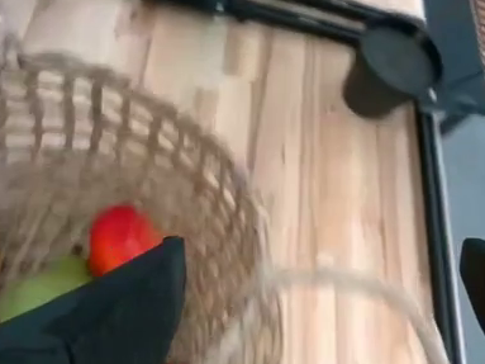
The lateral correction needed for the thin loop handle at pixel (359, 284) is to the right.
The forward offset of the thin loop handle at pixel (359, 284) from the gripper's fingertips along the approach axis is 33 centimetres.
